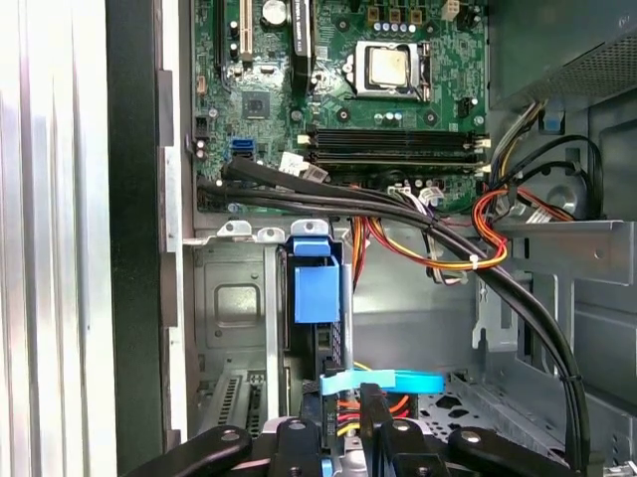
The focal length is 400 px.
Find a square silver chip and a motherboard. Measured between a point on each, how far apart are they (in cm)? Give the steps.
Square silver chip: at (388, 64), depth ≈ 32.3 cm
Motherboard: at (336, 91), depth ≈ 32.5 cm
Gap across the image ≈ 4.8 cm
Depth gap = 32.5 − 32.3 = 0.2 cm
Total distance = √(gap across the image² + depth gap²) = √(4.8² + 0.2²) = 4.8 cm
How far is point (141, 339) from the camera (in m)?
0.159
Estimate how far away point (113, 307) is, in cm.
15.8
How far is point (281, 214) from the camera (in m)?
0.323
